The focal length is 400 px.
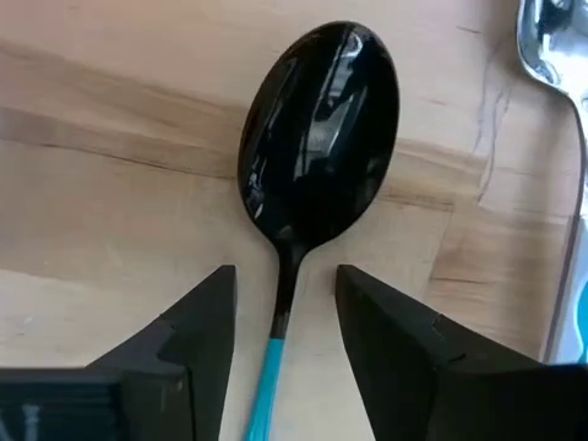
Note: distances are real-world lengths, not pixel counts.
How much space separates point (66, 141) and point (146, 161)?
0.066ft

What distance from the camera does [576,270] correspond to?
107 millimetres

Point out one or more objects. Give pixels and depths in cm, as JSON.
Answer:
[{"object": "silver spoon", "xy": [586, 184], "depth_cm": 10.5}, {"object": "dark spoon", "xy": [321, 123], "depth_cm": 8.0}]

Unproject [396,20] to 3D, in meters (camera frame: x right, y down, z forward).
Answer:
(0.023, -0.046, 0.093)

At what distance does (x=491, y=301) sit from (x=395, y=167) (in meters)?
0.047

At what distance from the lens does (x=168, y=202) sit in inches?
3.91

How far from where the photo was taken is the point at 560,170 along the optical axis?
105mm

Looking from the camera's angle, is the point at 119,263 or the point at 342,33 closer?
the point at 342,33

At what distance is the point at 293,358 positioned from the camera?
113mm

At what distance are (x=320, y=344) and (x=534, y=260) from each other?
2.40 inches

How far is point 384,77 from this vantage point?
0.079 meters

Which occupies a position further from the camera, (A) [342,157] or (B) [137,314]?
(B) [137,314]

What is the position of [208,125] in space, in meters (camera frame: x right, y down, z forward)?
(-0.021, -0.023, 0.095)

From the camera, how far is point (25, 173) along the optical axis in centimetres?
9.4

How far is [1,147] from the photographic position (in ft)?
0.303

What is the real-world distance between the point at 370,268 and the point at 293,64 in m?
0.057

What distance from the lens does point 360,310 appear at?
0.094 meters

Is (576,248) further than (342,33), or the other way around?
(576,248)
